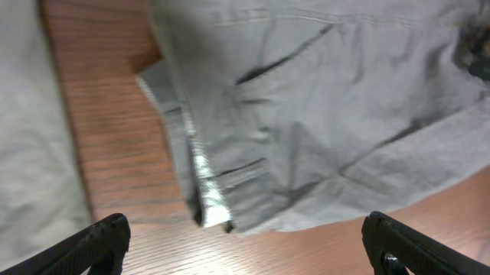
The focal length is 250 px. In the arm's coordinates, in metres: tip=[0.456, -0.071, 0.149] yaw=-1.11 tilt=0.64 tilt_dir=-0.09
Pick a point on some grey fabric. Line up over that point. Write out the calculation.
Grey fabric: pixel (332, 100)
Spot straight below the gripper: (187, 184)
Error right in the picture ≈ 0.168 m
Error up in the picture ≈ 0.096 m
Picture right, in the arm's axes = (cos(yaw), sin(yaw)) = (cos(-1.11), sin(-1.11)) = (0.445, -0.896)
Picture up, in the arm's axes = (-sin(yaw), cos(yaw)) = (0.896, 0.445)
Move = error right × picture right + error up × picture up = 0.168 × (0.445, -0.896) + 0.096 × (0.896, 0.445) = (0.161, -0.108) m
New position = tip + move = (0.456, -0.071) + (0.161, -0.108) = (0.617, -0.179) m
Length of the move = √(0.161² + (-0.108)²) = 0.194 m
Lined up before the move (within 0.02 m)? 0.194 ≥ 0.02, so no
